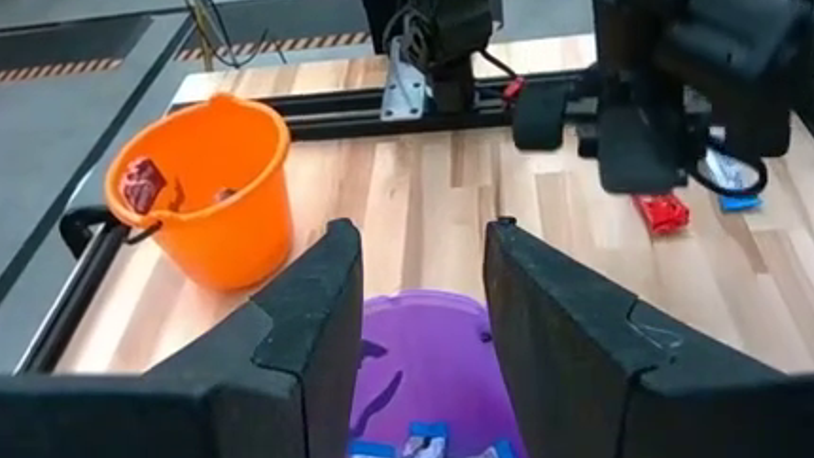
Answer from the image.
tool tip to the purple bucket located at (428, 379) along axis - 0.249 metres.
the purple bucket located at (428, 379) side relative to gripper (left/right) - Right.
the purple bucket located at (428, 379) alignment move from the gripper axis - 0.031 metres right and 0.249 metres down.
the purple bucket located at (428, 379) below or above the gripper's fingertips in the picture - Below.
